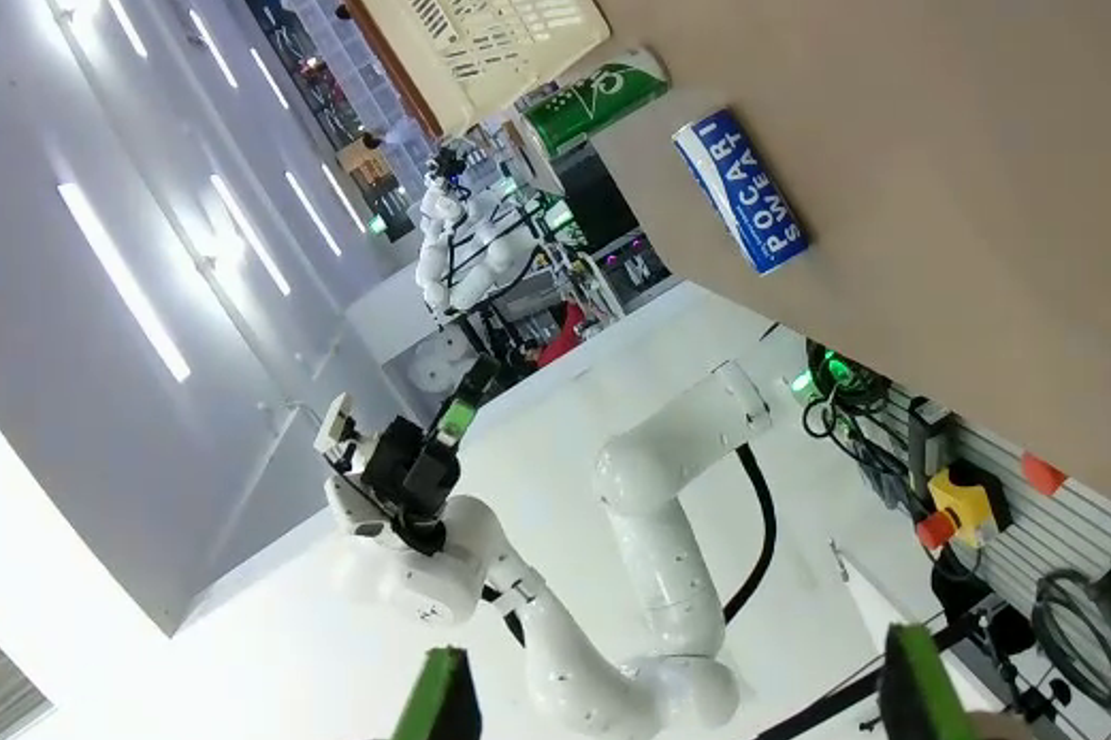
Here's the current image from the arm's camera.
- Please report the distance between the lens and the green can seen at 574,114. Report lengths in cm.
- That's 64.9 cm.
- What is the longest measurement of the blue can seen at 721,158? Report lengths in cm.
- I'd guess 13.3 cm.
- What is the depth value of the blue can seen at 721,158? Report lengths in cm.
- That's 57.7 cm.
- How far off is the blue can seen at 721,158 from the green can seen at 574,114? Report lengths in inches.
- Just about 6.1 in.
